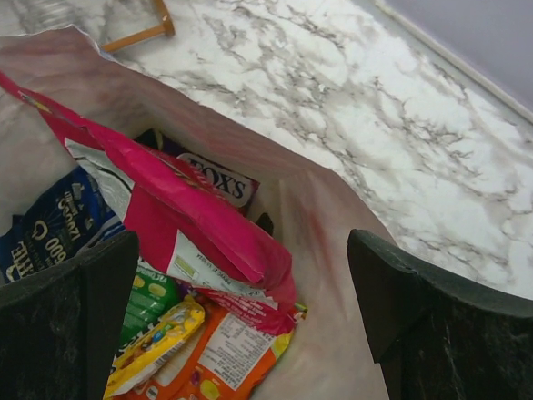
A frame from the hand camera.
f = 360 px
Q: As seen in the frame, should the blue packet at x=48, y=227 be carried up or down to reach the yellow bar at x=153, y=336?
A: Down
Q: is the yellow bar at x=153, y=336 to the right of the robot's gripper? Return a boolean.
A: False
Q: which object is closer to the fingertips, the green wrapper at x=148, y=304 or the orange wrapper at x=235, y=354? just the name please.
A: The orange wrapper
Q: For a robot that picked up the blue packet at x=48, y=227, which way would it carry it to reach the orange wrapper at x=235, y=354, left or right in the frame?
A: Right
